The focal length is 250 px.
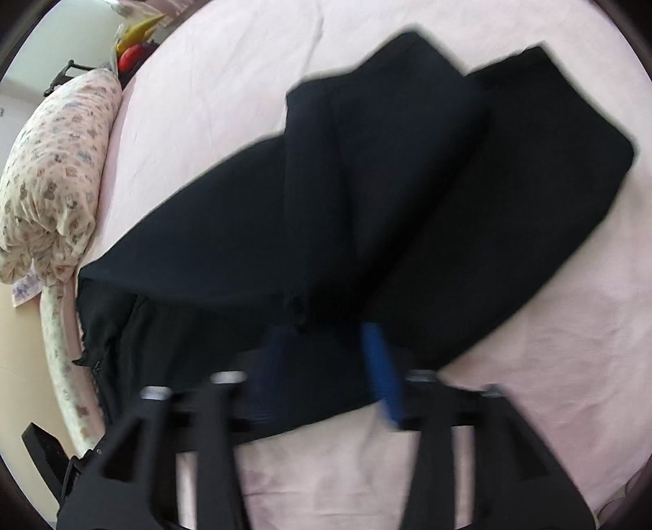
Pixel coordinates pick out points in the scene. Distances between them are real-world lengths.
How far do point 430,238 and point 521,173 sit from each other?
3.20 inches

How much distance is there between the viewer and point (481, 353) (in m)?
0.142

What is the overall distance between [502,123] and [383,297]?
151 millimetres

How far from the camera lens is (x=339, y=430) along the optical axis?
17.3 centimetres

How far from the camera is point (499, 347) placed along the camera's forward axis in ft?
0.453

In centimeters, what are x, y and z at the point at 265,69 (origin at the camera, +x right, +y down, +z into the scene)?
(-7.6, -24.4, 23.6)

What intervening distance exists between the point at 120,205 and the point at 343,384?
0.471m

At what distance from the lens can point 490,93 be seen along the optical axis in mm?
122

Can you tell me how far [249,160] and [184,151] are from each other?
17.5 centimetres

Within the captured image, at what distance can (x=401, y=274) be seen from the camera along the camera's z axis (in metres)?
0.145

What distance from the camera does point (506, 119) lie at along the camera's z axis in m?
0.120

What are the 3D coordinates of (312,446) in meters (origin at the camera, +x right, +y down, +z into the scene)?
(-0.011, 0.161, 0.180)

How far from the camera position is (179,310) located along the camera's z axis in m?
0.220

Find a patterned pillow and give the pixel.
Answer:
(53, 179)

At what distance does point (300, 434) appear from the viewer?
0.184 meters

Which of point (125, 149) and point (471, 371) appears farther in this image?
point (125, 149)

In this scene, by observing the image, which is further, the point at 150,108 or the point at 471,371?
the point at 150,108
